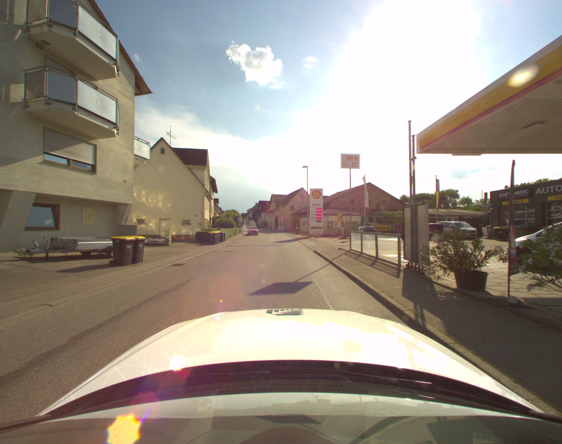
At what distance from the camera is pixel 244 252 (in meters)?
13.4

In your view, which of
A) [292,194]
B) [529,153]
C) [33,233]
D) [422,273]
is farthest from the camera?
[292,194]

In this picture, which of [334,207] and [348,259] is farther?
[334,207]

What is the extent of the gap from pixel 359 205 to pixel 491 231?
2360 cm

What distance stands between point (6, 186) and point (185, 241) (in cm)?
1513

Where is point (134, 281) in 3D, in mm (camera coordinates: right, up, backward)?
(-4205, -1680, -6473)

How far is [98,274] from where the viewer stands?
7059mm

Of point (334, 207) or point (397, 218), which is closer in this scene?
point (397, 218)

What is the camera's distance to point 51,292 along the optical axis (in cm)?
514

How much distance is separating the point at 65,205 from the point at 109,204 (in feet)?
6.76

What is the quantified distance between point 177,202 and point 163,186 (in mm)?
2032

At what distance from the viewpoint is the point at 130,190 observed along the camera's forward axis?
12.4 meters

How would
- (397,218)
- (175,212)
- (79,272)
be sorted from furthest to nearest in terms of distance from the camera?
(397,218) → (175,212) → (79,272)

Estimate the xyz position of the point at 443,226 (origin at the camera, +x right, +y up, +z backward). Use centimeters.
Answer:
(1743, -52, -2404)

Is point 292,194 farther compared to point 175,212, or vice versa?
point 292,194

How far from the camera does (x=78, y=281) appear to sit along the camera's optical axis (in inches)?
245

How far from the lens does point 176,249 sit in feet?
50.0

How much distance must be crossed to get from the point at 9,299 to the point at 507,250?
9582mm

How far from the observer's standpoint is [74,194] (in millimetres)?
9708

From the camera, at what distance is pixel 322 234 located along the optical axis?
1150 inches

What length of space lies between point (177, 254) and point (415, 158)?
1171 centimetres

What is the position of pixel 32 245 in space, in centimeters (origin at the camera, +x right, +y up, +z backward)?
(-999, -95, -910)

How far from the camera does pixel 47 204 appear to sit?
380 inches
